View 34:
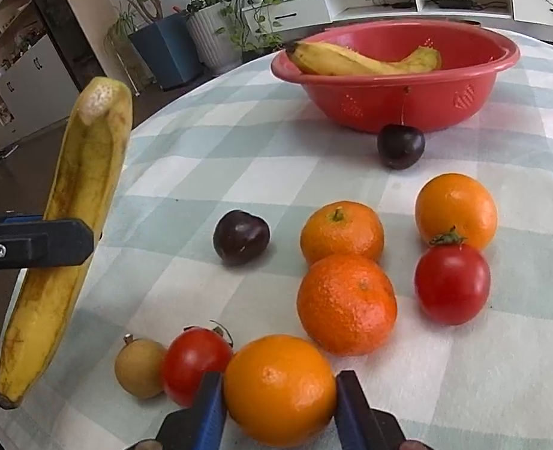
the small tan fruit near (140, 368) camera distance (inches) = 5.5
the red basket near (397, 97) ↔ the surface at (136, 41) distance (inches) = 105.4
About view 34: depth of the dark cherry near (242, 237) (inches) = 7.3
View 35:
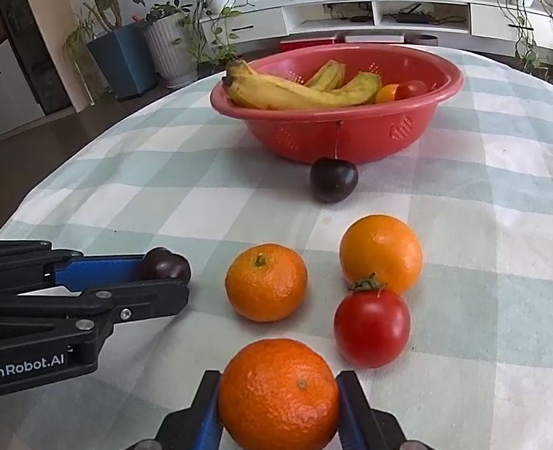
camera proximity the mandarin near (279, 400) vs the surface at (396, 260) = mandarin near (279, 400)
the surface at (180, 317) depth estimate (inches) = 7.2
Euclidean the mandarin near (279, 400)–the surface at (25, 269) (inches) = 5.8
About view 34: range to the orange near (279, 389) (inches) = 3.7
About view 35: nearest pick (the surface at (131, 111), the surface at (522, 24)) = surface at (522, 24)
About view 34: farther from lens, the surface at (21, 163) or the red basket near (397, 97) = surface at (21, 163)
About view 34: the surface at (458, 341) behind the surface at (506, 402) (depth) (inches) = 1.0
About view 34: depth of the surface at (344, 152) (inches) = 9.9
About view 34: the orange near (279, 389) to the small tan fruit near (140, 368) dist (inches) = 2.9
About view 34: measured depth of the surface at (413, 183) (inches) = 8.1
